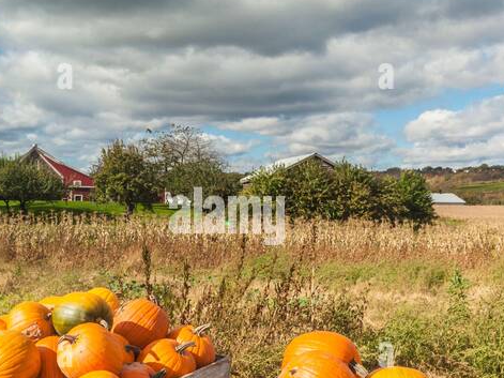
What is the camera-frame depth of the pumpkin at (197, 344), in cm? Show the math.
Edges: (196, 328), (196, 368)
Physical size across the view ~ 25.5 cm
Apparent size = 368 - 328 = 40 px
Focal length ~ 670 px
Distance = focal length * physical size / apparent size = 670 * 25.5 / 40 = 427.1 cm
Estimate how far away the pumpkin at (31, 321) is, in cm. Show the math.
Edges: (5, 320), (51, 320)
Physical size across the view ~ 28.6 cm
Apparent size = 51 - 5 = 46 px
Distance = focal length * physical size / apparent size = 670 * 28.6 / 46 = 416.6 cm
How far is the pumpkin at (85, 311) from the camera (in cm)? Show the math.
Edges: (50, 317), (111, 306)
Physical size across the view ~ 38.5 cm
Apparent size = sqrt((111 - 50)**2 + (317 - 306)**2) = 62 px
Distance = focal length * physical size / apparent size = 670 * 38.5 / 62 = 416.0 cm
